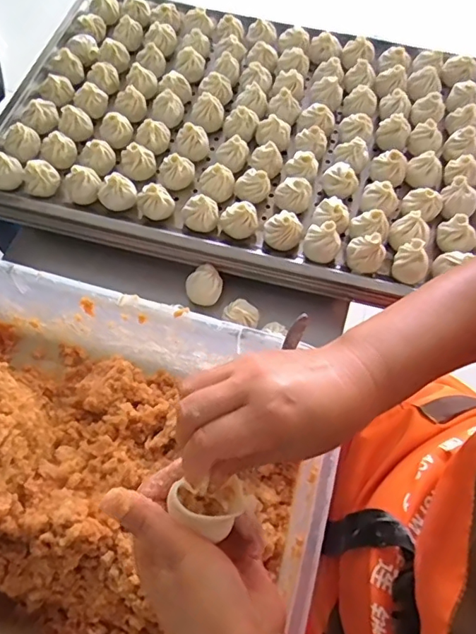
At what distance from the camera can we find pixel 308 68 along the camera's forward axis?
2.143 feet

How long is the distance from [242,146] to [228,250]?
13.3 cm

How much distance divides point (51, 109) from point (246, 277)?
0.319 m

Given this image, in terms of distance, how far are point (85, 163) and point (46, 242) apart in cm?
11.2

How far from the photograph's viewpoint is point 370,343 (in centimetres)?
30.2

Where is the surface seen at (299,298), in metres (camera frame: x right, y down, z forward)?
(0.068, -0.020, 0.560)

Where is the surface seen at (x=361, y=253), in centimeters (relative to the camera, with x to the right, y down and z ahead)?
(12.5, -6.4, 50.7)

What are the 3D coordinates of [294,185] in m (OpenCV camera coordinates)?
(0.061, -0.143, 0.540)

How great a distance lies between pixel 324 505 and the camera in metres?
0.339

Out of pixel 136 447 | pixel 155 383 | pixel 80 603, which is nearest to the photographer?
pixel 80 603

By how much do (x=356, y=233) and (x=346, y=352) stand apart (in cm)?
26.1

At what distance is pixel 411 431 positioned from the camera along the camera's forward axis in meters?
0.522

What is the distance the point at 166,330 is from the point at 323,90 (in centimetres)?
38.5

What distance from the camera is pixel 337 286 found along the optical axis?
1.676 ft

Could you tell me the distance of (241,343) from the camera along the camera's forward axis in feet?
1.301

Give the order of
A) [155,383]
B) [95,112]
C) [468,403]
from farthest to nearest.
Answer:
[95,112], [468,403], [155,383]

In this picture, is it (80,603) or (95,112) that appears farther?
(95,112)

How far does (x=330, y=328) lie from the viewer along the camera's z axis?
0.568 meters

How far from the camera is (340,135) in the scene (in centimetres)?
59.8

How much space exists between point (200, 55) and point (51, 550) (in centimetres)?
57.7

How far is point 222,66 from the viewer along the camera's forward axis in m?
0.622

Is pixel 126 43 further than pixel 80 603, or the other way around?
pixel 126 43

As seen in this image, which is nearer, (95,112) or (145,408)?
(145,408)
